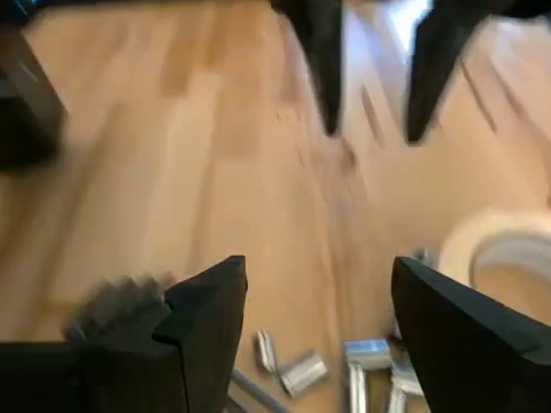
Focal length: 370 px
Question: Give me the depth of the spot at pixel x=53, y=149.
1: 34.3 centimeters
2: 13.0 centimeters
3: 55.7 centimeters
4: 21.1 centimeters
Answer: 1

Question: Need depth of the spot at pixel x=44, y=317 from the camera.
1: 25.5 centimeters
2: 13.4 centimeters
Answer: 1

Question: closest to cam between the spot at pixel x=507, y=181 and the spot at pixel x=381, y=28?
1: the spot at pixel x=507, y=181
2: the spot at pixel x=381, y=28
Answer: 1

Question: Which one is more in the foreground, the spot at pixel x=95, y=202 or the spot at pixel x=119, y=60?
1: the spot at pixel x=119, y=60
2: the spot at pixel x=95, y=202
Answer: 2

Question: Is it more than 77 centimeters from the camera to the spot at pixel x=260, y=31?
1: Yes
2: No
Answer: 2

